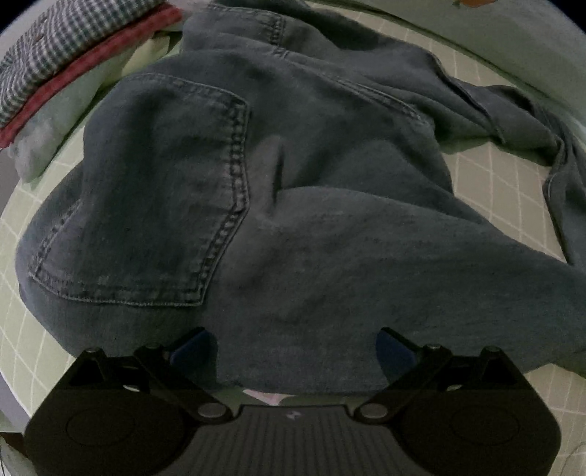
> What's the z-distance of the green checked sheet at (513, 176) from the camera?
Depth: 182mm.
> Is the surface at (295, 298) nearer to the camera than the surface at (387, 461), or the other way round?
The surface at (387, 461) is in front.
> Tell me which of the surface at (386, 264) and the surface at (397, 60) is more distant from the lens.
The surface at (397, 60) is further away.
